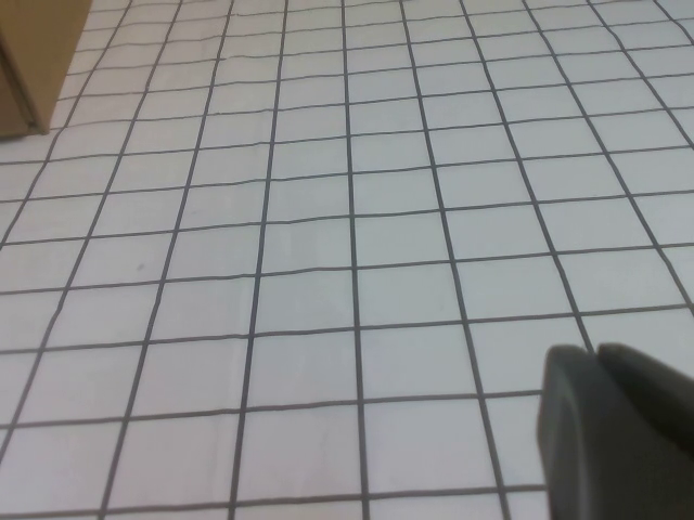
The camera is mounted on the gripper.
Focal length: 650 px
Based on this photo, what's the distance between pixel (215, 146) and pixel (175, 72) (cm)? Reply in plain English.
Close to 11.2 centimetres.

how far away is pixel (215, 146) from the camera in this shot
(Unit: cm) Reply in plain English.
Around 40.7 centimetres.

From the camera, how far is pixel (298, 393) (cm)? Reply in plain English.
Roughly 26.7 centimetres.

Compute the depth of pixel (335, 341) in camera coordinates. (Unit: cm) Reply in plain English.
It's 28.5 centimetres away.

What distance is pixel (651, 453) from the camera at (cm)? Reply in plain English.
Approximately 7.7 centimetres.

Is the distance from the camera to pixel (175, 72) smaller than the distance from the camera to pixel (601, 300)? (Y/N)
N

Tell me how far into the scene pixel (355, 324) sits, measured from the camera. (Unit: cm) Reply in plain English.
It's 29.1 centimetres away.

